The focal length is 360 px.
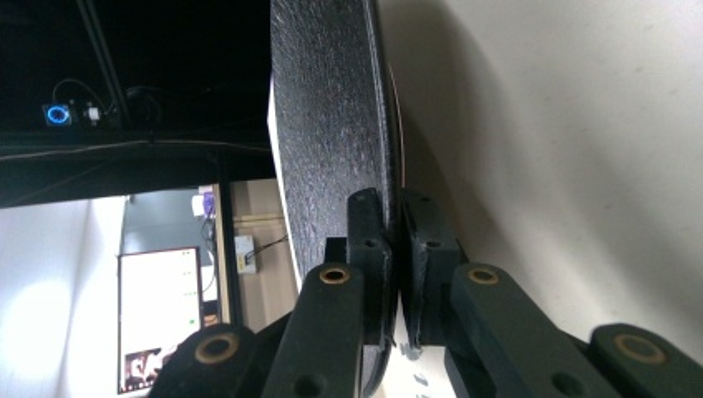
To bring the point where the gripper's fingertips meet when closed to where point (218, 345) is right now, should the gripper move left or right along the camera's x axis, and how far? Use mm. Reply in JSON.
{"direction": "left", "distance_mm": 31}

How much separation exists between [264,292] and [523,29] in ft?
4.908

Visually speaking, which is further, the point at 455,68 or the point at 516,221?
the point at 455,68

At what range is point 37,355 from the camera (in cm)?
271.9

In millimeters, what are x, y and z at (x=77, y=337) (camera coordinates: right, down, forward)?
(-2203, 1107, 2857)

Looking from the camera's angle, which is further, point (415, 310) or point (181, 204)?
point (181, 204)

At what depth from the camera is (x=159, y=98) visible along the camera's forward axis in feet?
4.191

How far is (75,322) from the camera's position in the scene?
9.510 feet

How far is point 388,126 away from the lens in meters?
0.092

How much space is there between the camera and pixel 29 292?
287.4cm

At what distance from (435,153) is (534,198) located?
0.054 metres

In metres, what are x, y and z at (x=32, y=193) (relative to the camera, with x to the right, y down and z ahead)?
(-0.922, -0.017, 1.029)

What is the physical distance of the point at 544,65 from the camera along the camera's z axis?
96 millimetres

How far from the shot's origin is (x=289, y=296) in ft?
4.923

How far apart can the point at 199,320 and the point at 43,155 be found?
0.913m

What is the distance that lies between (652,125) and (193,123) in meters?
1.453

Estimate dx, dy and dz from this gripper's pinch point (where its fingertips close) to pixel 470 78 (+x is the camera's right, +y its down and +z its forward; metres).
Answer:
(0.031, -0.049, 0.012)

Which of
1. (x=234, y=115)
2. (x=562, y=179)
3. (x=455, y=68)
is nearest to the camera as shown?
(x=562, y=179)

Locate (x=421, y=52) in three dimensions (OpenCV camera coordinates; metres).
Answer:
(0.029, -0.062, 0.151)

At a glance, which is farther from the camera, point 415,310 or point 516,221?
point 516,221

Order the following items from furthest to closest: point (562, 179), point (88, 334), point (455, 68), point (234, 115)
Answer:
point (88, 334) > point (234, 115) > point (455, 68) > point (562, 179)

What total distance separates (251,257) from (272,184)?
1.377 feet

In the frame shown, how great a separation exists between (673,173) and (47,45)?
4.626 feet

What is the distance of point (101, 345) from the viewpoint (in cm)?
286.9

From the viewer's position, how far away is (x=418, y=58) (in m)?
0.155

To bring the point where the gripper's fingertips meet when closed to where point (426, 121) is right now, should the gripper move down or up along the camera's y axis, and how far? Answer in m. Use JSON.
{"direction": "up", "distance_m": 0.040}

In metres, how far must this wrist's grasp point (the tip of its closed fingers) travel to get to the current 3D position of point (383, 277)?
0.035
